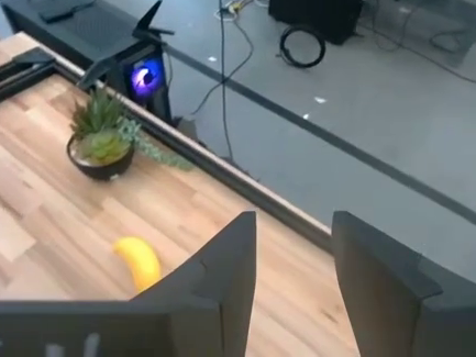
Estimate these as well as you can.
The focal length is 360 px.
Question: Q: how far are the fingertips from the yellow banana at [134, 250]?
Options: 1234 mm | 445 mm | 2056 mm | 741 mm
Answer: 445 mm

